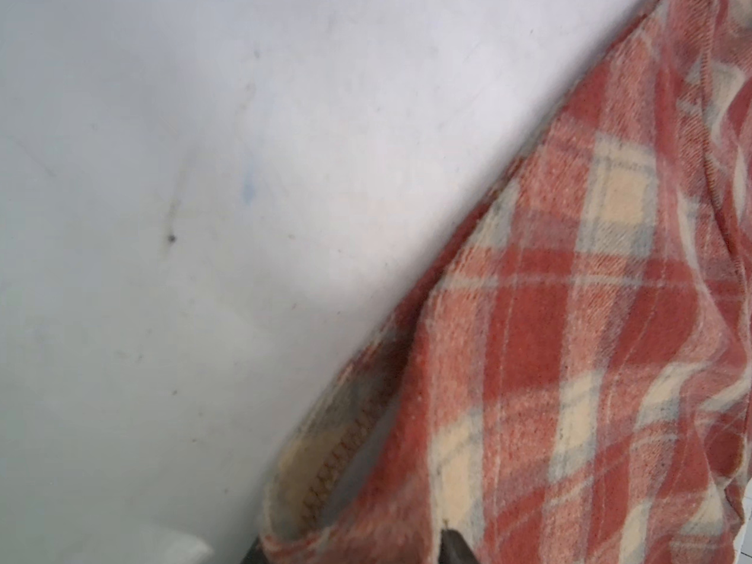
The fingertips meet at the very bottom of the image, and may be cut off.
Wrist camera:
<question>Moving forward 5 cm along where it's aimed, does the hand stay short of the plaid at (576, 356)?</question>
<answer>yes</answer>
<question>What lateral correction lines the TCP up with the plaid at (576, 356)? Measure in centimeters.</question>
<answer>right: 9.8 cm</answer>
